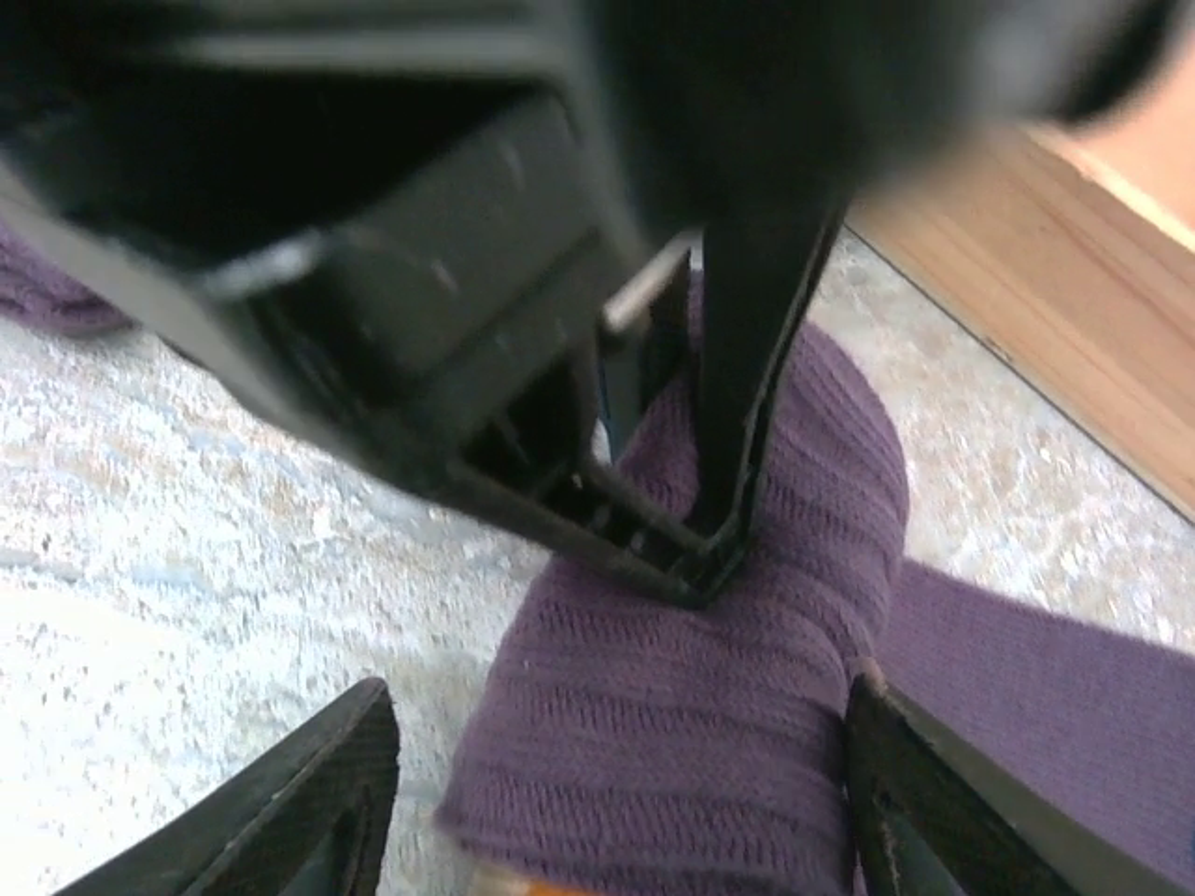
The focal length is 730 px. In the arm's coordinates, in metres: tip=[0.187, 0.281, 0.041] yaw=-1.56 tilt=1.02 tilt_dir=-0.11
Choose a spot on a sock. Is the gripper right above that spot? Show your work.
Sock: at (40, 297)
Spot straight below the gripper: (620, 715)
Gap right in the image: about -0.104 m
Gap up in the image: about 0.073 m
Image right, in the arm's axes = (cos(yaw), sin(yaw)) = (cos(-1.56), sin(-1.56)) = (0.011, -1.000)
Image up, in the arm's axes = (-sin(yaw), cos(yaw)) = (1.000, 0.011)
Move = gap right * image right + gap up * image up = -0.104 * (0.011, -1.000) + 0.073 * (1.000, 0.011) = (0.072, 0.105) m
Goal = tip + move = (0.187, 0.281) + (0.072, 0.105) = (0.259, 0.386) m
Distance to move = sqrt(0.072^2 + 0.105^2) = 0.127 m
Lined up (within 0.02 m)? 0.127 >= 0.02, so no
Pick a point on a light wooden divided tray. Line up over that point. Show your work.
Light wooden divided tray: at (1052, 238)
Spot straight below the gripper: (620, 715)
Gap right in the image: about 0.104 m
Gap up in the image: about 0.111 m
Image right, in the arm's axes = (cos(yaw), sin(yaw)) = (cos(-1.56), sin(-1.56)) = (0.011, -1.000)
Image up, in the arm's axes = (-sin(yaw), cos(yaw)) = (1.000, 0.011)
Move = gap right * image right + gap up * image up = 0.104 * (0.011, -1.000) + 0.111 * (1.000, 0.011) = (0.112, -0.103) m
Goal = tip + move = (0.187, 0.281) + (0.112, -0.103) = (0.299, 0.178) m
Distance to move = sqrt(0.112^2 + (-0.103)^2) = 0.152 m
Lined up before moving (within 0.02 m)? 0.152 >= 0.02, so no
